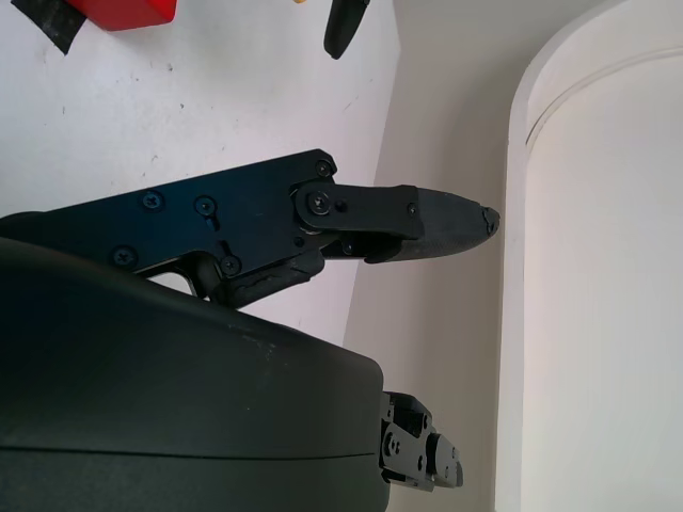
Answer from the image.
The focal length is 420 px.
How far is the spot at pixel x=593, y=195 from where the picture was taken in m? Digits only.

0.692

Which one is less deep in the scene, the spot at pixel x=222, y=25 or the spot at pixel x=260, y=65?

spot at pixel x=222, y=25

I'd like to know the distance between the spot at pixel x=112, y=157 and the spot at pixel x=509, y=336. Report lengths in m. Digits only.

0.541

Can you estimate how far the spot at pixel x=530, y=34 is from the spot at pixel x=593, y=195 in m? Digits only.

0.348

